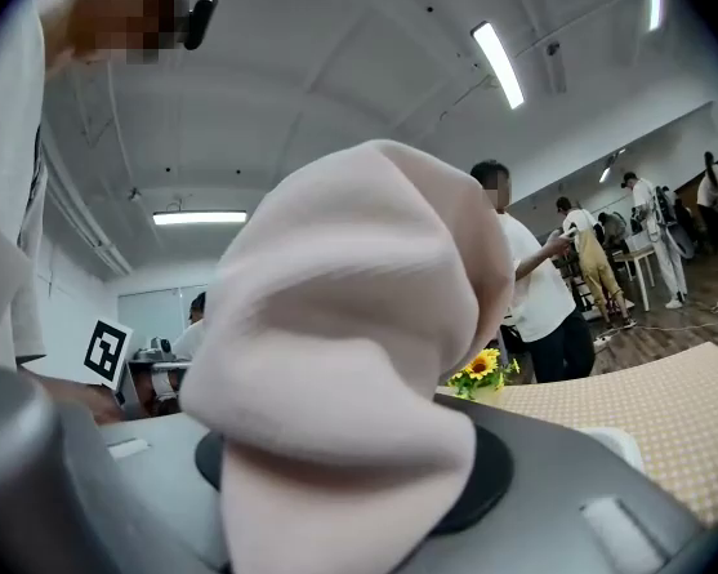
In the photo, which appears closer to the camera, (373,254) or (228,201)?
(373,254)

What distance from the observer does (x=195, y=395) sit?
0.06 m

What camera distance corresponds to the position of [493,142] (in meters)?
2.55

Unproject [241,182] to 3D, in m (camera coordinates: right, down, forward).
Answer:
(-1.836, -1.660, 2.570)

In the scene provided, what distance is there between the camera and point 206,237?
2.90 metres

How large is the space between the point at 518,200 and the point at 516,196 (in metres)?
0.08

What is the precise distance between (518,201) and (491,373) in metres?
3.42

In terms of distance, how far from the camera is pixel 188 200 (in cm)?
236.9

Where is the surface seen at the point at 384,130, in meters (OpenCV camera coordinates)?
(0.412, -2.392, 2.521)

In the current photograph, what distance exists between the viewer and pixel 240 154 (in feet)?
7.06

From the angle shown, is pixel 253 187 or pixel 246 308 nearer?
pixel 246 308

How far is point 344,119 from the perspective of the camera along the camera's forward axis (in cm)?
219.3

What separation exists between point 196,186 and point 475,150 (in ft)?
15.49

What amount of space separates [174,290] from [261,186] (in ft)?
7.34

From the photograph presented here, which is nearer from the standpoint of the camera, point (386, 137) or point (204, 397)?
point (204, 397)

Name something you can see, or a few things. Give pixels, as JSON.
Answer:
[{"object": "cloth", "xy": [353, 382]}]

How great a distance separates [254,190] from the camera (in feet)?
9.21

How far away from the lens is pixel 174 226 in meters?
2.52
